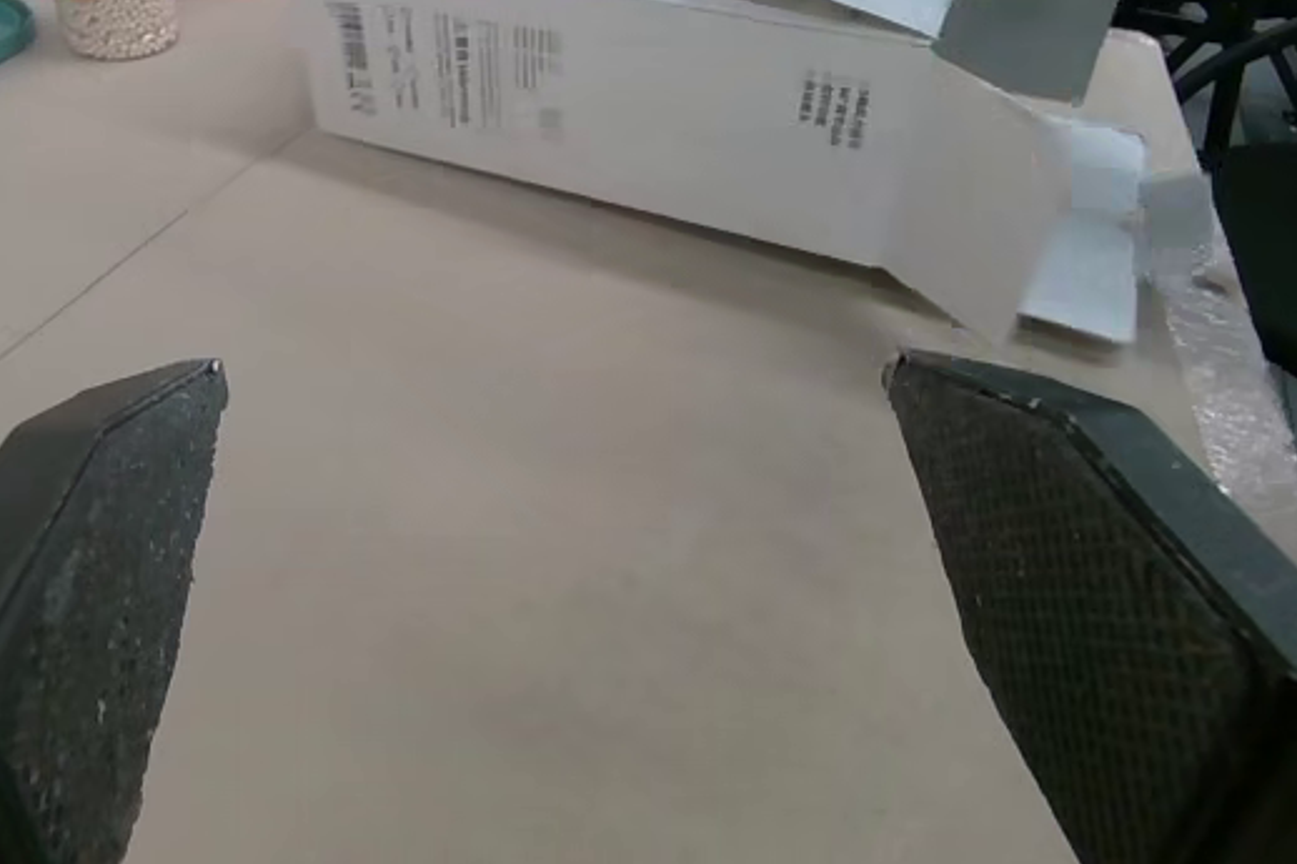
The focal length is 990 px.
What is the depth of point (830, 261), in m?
0.366
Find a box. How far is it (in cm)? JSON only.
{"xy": [519, 16], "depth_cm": 35.2}
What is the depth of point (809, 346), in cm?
32.4
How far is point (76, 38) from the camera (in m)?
0.468
